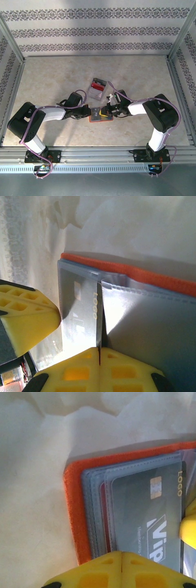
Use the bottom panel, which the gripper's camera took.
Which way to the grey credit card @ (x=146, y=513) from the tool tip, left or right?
right
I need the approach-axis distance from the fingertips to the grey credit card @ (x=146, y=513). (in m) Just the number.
0.017
